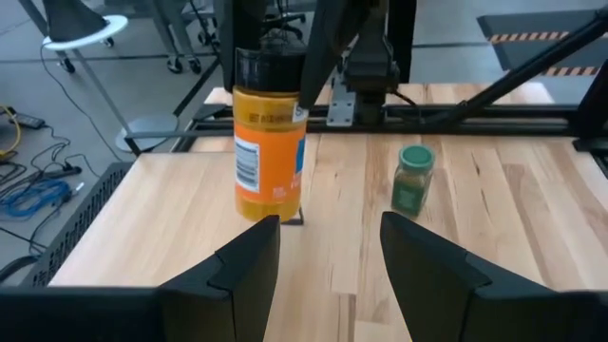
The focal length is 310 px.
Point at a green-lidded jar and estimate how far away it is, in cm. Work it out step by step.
Position in the image: (416, 156)
Endpoints: (394, 177), (429, 184)
Apparent span = √((429 - 394)² + (184 - 177)²) = 36 px
True span ≈ 4.7 cm
Depth = focal length · true span / apparent span = 310 · 4.7 / 36 = 40.5 cm
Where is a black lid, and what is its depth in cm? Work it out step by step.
Position in the image: (269, 66)
Endpoints: (236, 68), (301, 68)
Apparent span = 301 - 236 = 65 px
True span ≈ 3.6 cm
Depth = focal length · true span / apparent span = 310 · 3.6 / 65 = 17.2 cm
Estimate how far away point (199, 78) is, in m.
2.439
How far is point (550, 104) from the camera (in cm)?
56.9
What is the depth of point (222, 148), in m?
0.622
